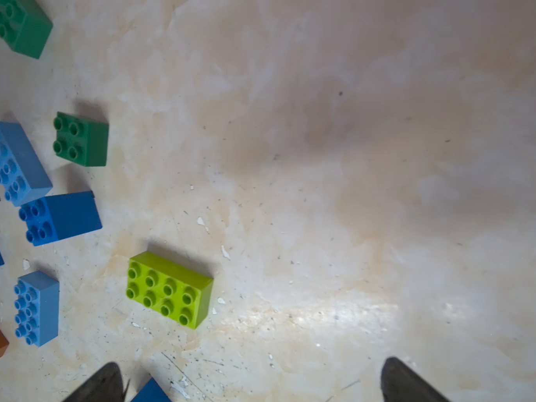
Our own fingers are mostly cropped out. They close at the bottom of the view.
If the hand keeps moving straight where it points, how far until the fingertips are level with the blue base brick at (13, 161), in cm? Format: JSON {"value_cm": 16.3}
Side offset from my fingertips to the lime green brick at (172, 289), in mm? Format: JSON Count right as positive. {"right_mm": -58}
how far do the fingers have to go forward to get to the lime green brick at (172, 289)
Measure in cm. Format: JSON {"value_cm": 8.5}
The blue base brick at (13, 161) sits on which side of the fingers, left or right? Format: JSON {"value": "left"}
